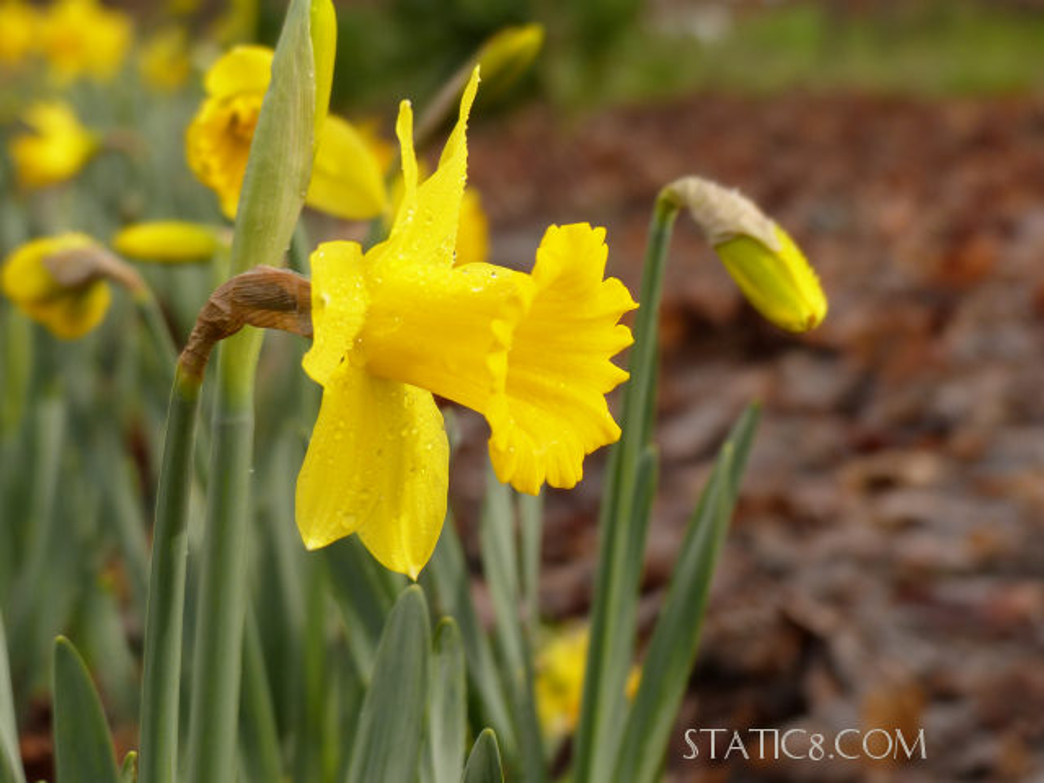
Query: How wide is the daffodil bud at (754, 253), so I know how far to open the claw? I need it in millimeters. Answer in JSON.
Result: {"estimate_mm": 12}
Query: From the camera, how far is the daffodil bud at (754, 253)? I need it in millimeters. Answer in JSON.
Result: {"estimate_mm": 327}
